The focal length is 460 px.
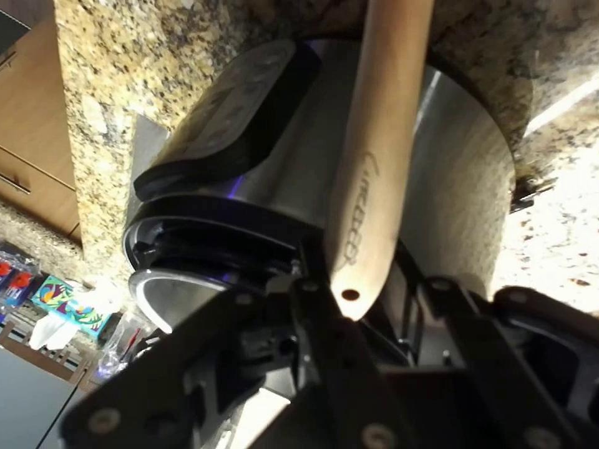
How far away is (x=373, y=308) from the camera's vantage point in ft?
0.700

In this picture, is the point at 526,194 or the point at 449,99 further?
the point at 526,194

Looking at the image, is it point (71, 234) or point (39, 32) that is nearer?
point (71, 234)

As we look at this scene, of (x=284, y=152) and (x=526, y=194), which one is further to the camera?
(x=526, y=194)

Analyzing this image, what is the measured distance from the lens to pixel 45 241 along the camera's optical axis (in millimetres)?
1130

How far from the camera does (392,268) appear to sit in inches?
6.00

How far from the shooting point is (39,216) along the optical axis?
1127 mm

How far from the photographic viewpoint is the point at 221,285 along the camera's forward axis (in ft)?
0.717

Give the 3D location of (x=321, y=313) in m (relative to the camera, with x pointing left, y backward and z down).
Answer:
(-0.005, -0.110, 0.021)

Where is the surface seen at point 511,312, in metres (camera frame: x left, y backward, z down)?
(-0.054, -0.120, 0.022)

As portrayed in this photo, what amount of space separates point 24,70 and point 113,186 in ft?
2.778

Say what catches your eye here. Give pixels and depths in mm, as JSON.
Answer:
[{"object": "handle", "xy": [379, 143], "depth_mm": 146}]

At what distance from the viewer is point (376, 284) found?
0.498 ft

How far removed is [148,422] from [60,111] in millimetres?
1390

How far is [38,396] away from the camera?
442.6cm

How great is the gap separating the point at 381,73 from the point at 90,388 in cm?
255.2

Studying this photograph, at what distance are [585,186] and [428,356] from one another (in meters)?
0.307

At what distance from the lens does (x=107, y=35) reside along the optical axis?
429mm
